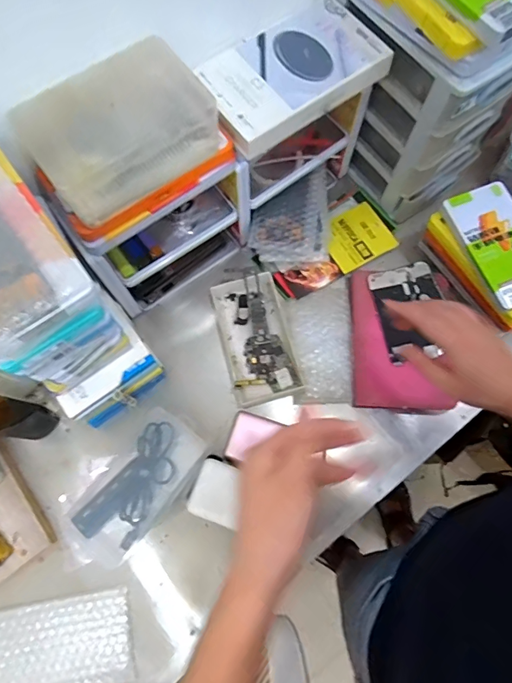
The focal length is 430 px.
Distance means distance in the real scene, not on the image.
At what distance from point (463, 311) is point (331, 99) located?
11.04 inches

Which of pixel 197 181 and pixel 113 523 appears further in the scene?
pixel 113 523

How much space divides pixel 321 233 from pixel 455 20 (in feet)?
0.906

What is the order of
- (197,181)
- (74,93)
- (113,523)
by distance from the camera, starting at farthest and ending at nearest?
(113,523), (197,181), (74,93)

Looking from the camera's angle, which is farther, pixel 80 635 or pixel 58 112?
pixel 80 635

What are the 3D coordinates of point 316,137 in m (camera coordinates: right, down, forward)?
(0.088, -0.297, 0.626)

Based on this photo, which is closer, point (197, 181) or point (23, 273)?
point (23, 273)

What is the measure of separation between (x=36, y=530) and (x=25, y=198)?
414mm

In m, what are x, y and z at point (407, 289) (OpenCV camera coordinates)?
(0.220, -0.075, 0.624)

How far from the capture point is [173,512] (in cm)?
56.2

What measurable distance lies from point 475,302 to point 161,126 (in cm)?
47.8

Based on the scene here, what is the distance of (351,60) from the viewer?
49.1 centimetres

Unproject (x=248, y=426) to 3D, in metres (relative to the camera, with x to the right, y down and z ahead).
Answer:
(-0.010, 0.115, 0.583)

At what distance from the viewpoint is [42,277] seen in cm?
33.8

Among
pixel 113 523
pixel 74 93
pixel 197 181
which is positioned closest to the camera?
pixel 74 93

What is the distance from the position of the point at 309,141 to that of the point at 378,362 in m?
0.331

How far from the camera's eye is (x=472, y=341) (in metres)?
0.424

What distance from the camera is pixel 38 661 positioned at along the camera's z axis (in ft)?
1.644

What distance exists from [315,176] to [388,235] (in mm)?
146

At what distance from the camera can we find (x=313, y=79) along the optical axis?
1.582 ft

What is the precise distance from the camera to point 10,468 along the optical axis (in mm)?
569

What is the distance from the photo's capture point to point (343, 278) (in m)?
0.658

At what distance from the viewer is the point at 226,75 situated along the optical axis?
0.481 meters
